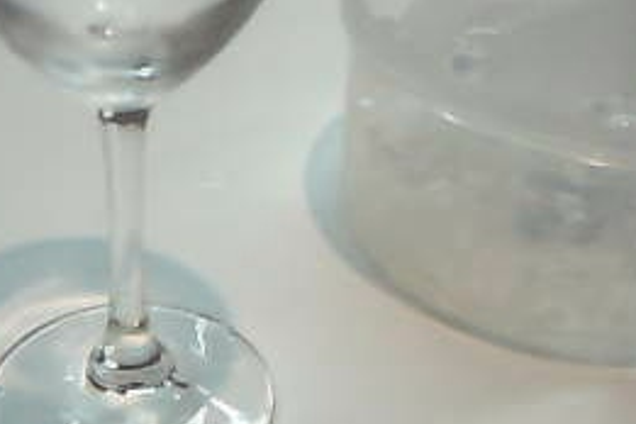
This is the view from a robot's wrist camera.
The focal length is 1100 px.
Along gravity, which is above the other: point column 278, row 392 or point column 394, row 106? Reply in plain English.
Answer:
Point column 394, row 106 is higher.
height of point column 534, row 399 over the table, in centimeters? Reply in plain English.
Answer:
It's 0.0cm up.
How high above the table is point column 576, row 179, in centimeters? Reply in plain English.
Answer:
It's 5.7cm up.
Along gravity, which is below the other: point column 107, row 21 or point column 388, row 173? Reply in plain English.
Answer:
It's point column 388, row 173.
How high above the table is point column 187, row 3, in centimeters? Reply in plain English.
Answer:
Its height is 11.8cm.
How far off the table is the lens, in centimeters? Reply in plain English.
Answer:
It's 20.4cm up.
